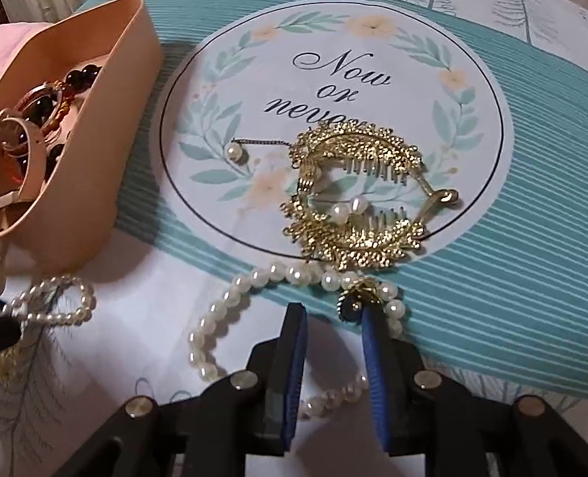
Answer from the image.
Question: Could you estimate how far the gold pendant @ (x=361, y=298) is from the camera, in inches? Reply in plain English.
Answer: The distance between the lens and the gold pendant @ (x=361, y=298) is 5.1 in.

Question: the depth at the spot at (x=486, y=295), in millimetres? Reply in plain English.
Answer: The distance from the camera to the spot at (x=486, y=295) is 127 mm.

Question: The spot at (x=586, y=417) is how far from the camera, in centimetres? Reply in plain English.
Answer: Looking through the camera, the spot at (x=586, y=417) is about 9.8 cm away.

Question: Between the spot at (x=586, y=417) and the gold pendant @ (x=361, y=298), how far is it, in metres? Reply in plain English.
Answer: The estimated distance from the spot at (x=586, y=417) to the gold pendant @ (x=361, y=298) is 0.123 m.

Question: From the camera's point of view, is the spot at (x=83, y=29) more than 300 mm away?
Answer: No

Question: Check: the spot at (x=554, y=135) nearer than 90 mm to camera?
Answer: No

